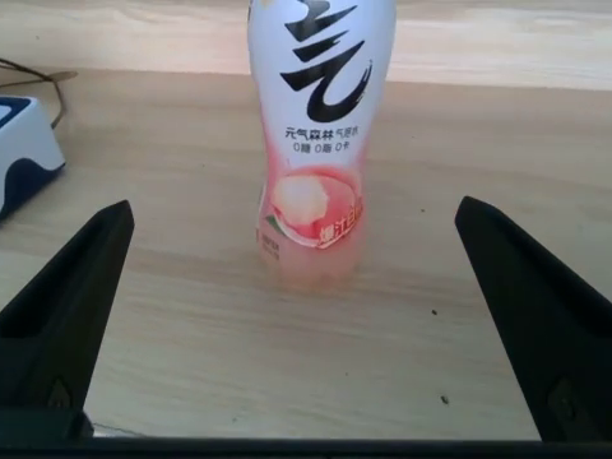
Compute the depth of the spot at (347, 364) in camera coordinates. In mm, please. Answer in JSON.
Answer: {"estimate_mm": 235}
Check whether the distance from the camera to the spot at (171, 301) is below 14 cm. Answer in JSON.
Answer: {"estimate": false}
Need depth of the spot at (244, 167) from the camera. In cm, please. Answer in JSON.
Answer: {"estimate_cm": 39.1}
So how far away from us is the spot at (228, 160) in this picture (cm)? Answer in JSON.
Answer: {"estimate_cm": 40.2}
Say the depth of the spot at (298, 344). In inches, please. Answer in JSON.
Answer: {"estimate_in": 9.5}
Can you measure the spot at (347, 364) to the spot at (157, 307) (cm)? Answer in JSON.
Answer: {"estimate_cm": 12.3}
